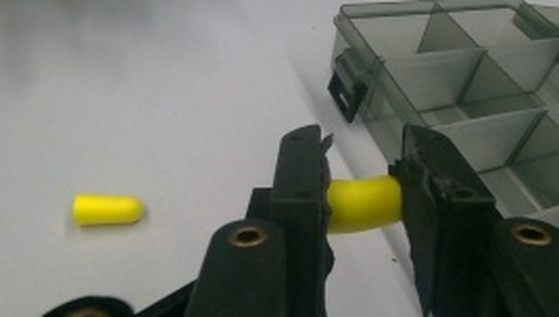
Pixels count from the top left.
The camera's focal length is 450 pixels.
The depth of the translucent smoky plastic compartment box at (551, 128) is 19.4 centimetres.
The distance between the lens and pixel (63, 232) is 18.8 centimetres.
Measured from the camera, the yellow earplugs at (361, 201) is 9.5 centimetres away.
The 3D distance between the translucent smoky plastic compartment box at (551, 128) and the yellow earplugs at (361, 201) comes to 14.7 centimetres.
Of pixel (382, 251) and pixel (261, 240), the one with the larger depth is pixel (382, 251).
